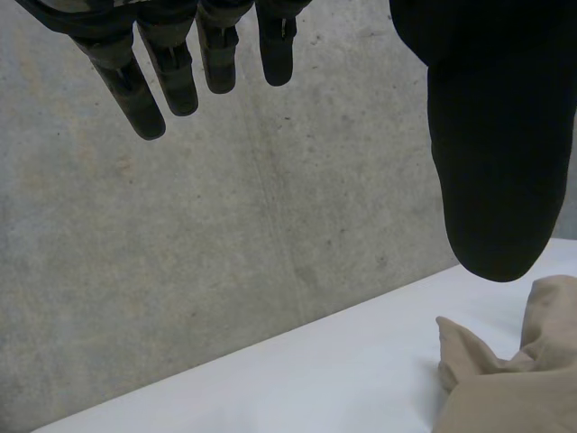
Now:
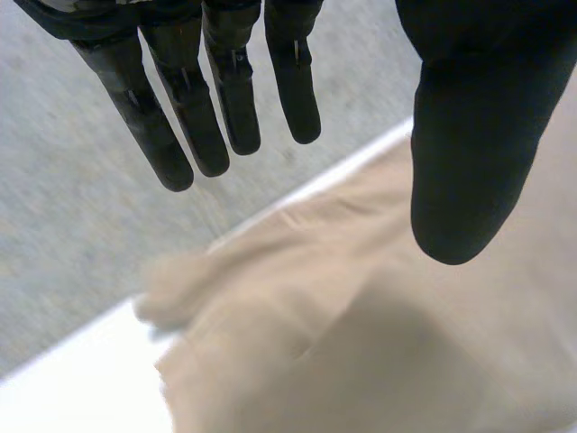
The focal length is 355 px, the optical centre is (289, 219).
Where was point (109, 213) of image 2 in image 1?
[219, 283]
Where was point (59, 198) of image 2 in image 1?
[185, 264]
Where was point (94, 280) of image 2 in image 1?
[192, 337]
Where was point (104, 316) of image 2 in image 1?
[191, 370]
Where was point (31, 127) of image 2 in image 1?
[181, 204]
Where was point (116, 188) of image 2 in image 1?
[230, 263]
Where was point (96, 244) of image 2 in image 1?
[202, 307]
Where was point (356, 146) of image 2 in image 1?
[448, 263]
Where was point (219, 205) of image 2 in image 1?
[309, 294]
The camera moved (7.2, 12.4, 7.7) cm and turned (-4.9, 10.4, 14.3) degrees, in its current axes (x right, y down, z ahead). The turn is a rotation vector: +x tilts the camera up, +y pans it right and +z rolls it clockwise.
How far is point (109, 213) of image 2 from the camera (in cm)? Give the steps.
In image 1: (219, 283)
Lens distortion: small
Corrected for the turn = (219, 283) rotated by (4.9, -10.4, -14.3) degrees = (166, 279)
Parallax in y = 279 - 213 = 66 px
Pixels from centre = 279 - 219 = 60 px
Depth = (focal length × move down - pixels from centre × move ahead) / parallax = (355 × 12.4 - 60 × 7.7) / 66 = (4402 - 462) / 66 = 3940 / 66 = 59.7 cm
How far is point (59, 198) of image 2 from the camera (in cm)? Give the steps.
In image 1: (185, 264)
Lens distortion: small
Corrected for the turn = (185, 264) rotated by (4.9, -10.4, -14.3) degrees = (124, 270)
Parallax in y = 270 - 198 = 72 px
Pixels from centre = 270 - 219 = 51 px
Depth = (focal length × move down - pixels from centre × move ahead) / parallax = (355 × 12.4 - 51 × 7.7) / 72 = (4402 - 392.7) / 72 = 4009.3 / 72 = 55.7 cm
